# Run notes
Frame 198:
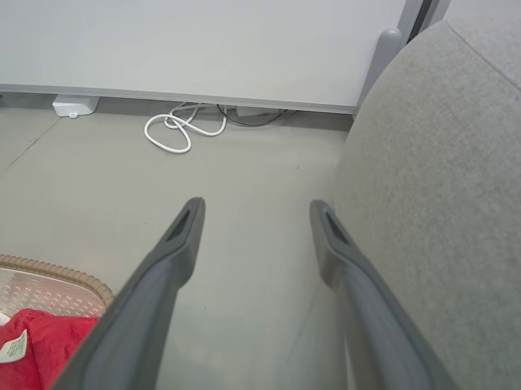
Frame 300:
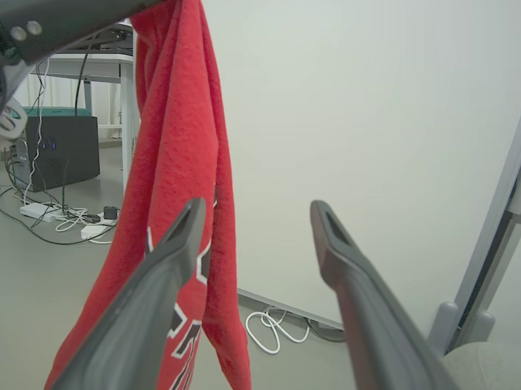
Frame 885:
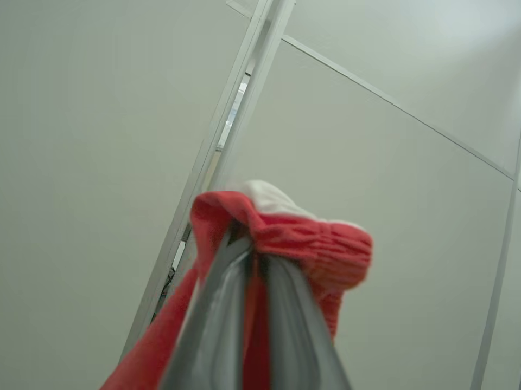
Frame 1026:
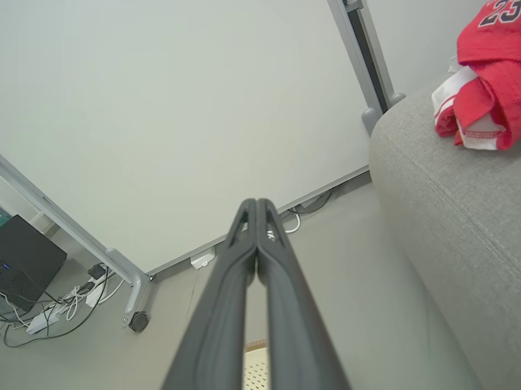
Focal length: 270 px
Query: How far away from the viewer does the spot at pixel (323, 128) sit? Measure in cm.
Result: ~73.8 cm.
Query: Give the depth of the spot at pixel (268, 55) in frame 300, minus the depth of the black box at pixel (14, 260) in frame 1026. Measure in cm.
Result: -95.0 cm.
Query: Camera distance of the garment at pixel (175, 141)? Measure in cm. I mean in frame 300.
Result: ~12.7 cm.
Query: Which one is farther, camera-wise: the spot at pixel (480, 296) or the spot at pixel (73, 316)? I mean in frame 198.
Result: The spot at pixel (73, 316).
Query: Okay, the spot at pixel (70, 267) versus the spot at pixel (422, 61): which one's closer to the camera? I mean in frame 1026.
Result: The spot at pixel (422, 61).
